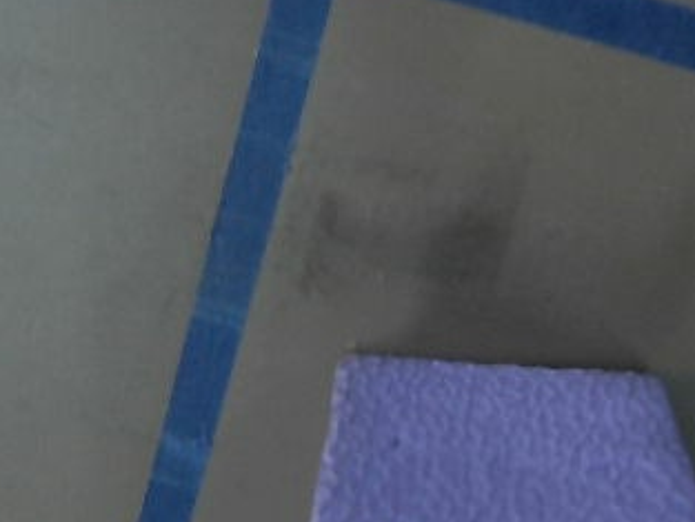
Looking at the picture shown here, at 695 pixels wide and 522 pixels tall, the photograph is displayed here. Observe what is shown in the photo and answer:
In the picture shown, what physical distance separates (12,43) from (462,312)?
9.3cm

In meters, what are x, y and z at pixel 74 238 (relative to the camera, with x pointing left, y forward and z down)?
(0.050, 0.191, -0.004)

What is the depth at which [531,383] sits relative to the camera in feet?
0.602

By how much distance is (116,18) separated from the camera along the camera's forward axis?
17.5cm

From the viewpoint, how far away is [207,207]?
0.611ft

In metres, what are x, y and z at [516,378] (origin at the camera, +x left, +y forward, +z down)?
(-0.030, 0.184, 0.021)

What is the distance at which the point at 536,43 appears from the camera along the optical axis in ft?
0.555

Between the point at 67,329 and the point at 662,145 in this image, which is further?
the point at 67,329

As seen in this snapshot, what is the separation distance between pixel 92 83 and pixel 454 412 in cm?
8.4

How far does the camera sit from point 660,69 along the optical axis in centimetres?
16.9

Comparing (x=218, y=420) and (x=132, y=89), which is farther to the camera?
(x=218, y=420)

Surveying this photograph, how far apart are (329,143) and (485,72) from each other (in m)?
0.030

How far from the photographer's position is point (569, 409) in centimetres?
17.5

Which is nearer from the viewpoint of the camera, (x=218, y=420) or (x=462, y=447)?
(x=462, y=447)

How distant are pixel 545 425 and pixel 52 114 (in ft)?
0.330

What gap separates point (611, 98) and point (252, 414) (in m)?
0.090

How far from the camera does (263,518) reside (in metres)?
0.210

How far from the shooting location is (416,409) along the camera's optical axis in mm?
175

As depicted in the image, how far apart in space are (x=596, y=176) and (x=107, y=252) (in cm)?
8.9

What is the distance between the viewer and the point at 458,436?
16.8 cm

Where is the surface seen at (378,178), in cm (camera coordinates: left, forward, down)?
(-0.6, 18.1, -1.5)
